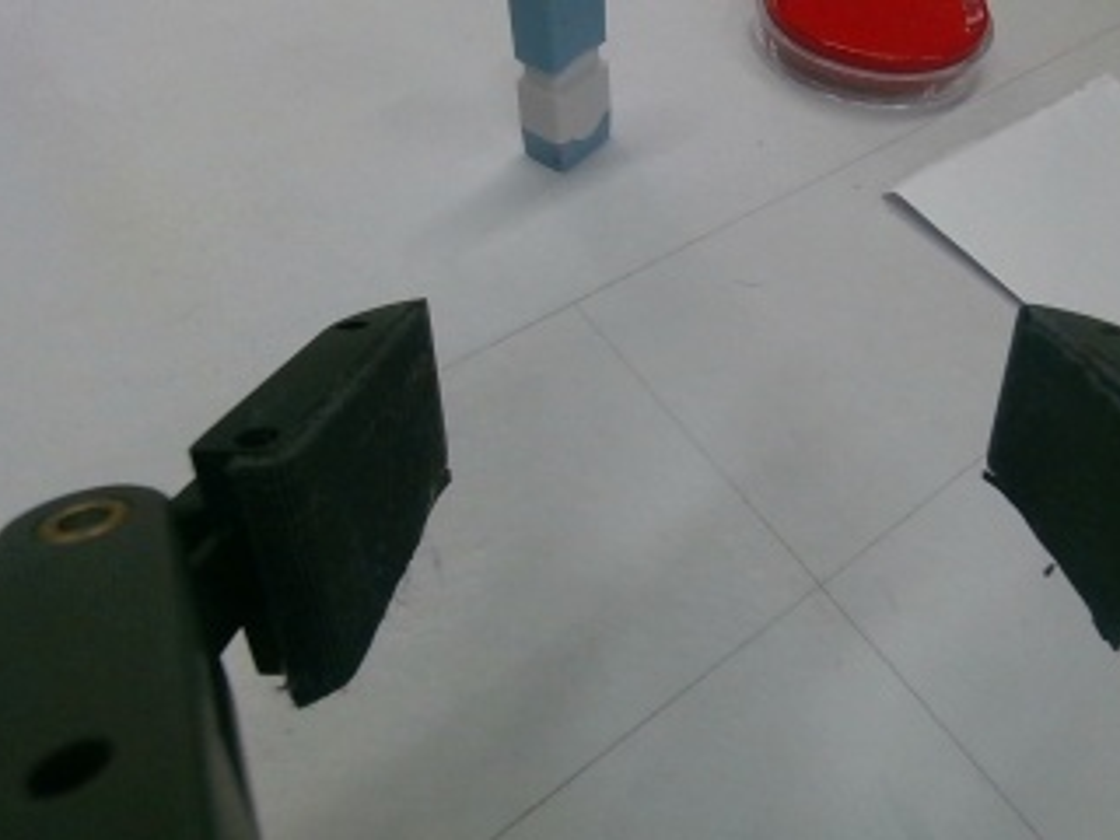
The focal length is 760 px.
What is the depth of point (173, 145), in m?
0.210
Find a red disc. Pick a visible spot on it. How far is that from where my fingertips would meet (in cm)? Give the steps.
Where the fingertips would meet: at (702, 387), depth ≈ 10.8 cm
Red disc: at (887, 43), depth ≈ 23.7 cm
Forward = object depth − fingertip depth = 23.7 − 10.8 = 12.9 cm
Right of the fingertips ≈ 6.4 cm
Down from the fingertips ≈ -11.3 cm
Total distance = √(forward² + right² + down²) = √(12.9² + 6.4² + (-11.3)²) = 18.3 cm
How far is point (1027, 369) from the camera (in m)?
0.098
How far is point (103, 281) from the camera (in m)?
0.183
